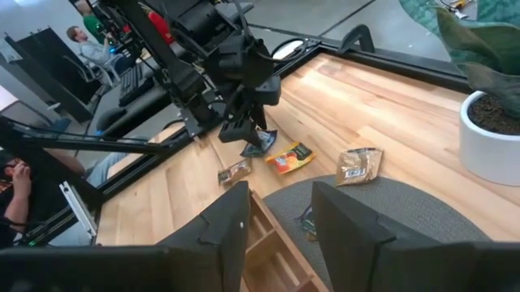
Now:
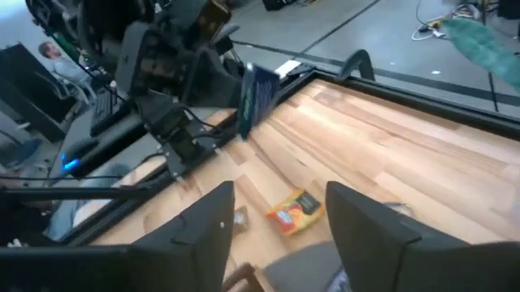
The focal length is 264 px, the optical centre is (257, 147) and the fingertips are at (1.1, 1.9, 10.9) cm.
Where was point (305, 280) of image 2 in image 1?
[292, 204]
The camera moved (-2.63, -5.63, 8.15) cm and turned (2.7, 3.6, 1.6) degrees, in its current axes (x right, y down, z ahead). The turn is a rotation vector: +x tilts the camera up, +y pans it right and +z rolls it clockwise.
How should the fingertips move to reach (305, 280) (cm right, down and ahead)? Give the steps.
Match in image 1: (292, 204)
Lens distortion: small
Without the rotation = (292, 204) rotated by (-2.7, -3.6, -1.6) degrees = (277, 216)
Parallax in y = 216 - 280 = -64 px
Pixels from centre = 216 - 147 = 69 px
Depth = (focal length · move down - pixels from centre · move ahead) / parallax = (264 · (-5.63) - 69 · 8.15) / (-64) = (-1486.32 - 562.35) / (-64) = -2048.67 / (-64) = 32.0 cm
Right of the camera = (x - centre x) · depth / focal length = (305 - 257) · 32.0 / 264 = 5.8 cm
Down from the camera = (y - centre y) · depth / focal length = (280 - 147) · 32.0 / 264 = 16.1 cm
Offset = (right, down, depth) - fingertips = (5.8, 16.1, 32.0) - (1.1, 1.9, 10.9) = (4.7, 14.2, 21.1) cm
Between the fingers? no
